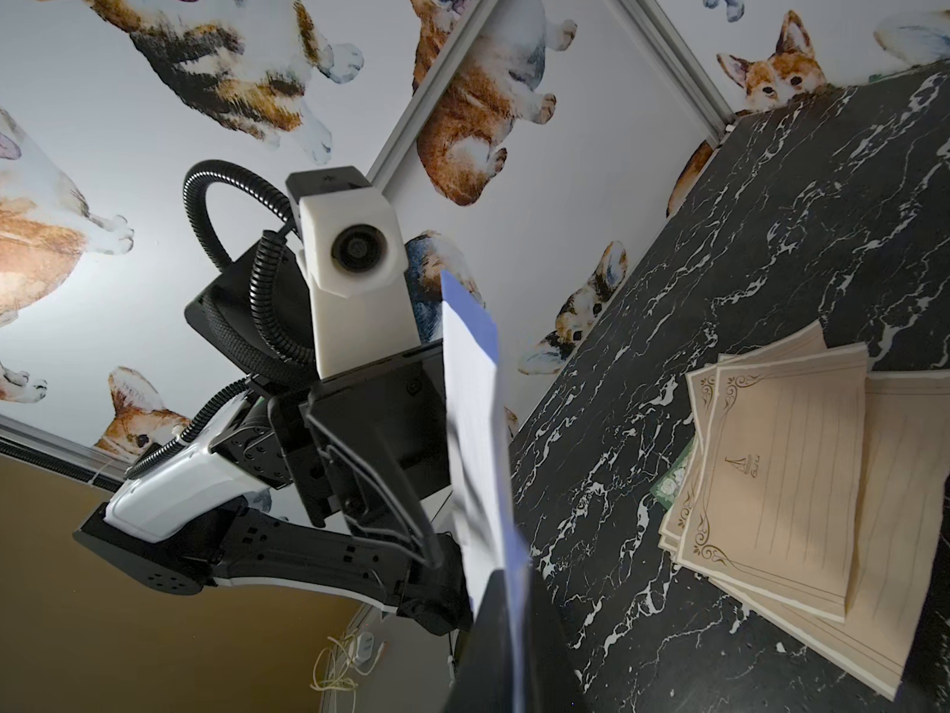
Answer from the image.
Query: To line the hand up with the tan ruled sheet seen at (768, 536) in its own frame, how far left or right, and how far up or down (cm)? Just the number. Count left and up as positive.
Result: [-18.9, -16.0]
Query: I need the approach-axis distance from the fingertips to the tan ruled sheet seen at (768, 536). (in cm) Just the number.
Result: 15.7
